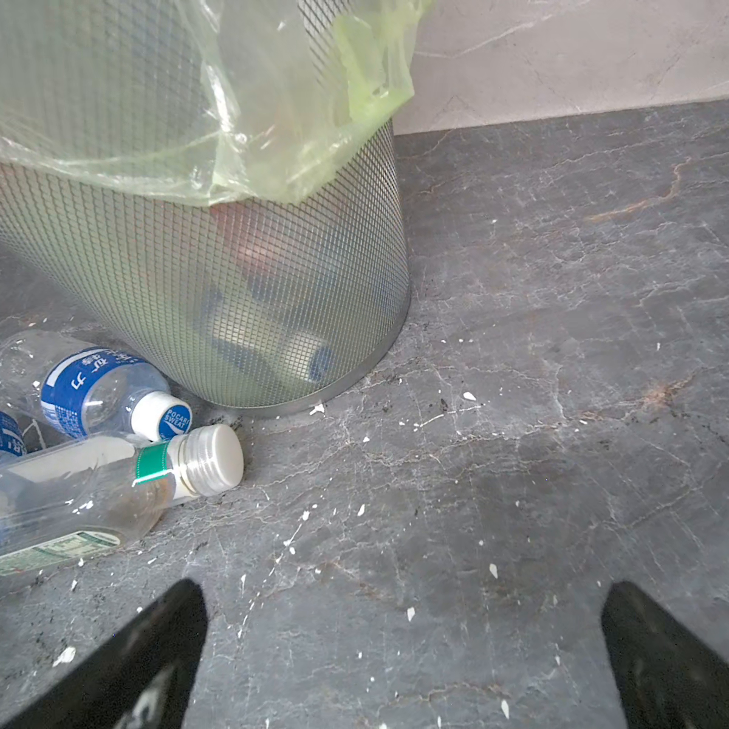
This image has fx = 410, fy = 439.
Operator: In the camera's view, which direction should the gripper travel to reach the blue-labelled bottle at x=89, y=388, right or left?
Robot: left
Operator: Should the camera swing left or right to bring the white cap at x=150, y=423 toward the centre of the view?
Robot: left
